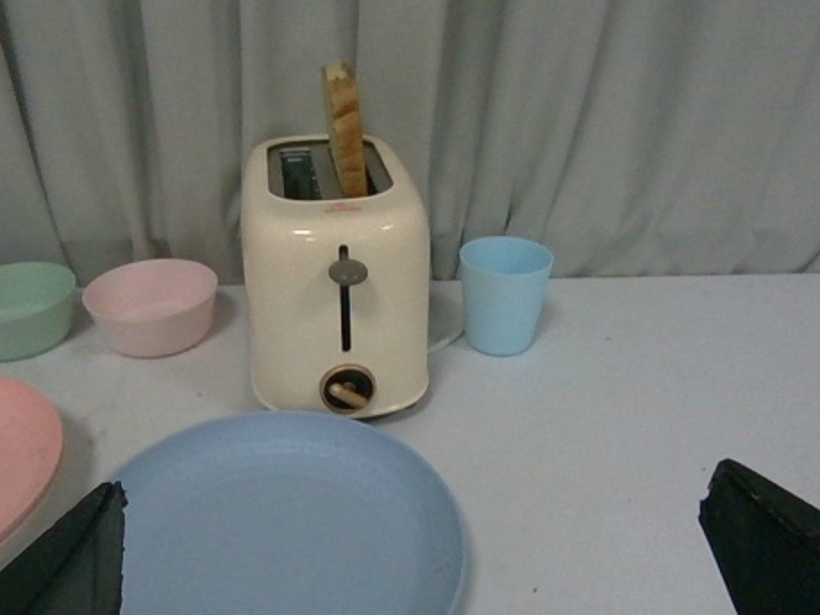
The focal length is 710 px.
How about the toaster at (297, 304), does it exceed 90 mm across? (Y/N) Y
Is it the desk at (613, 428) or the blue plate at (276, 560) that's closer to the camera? The blue plate is closer to the camera.
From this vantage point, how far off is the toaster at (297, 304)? The depth is 47.1 cm.
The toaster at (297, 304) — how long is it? It measures roughly 18.4 cm.
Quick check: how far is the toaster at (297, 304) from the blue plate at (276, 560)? 16.1 cm or so.
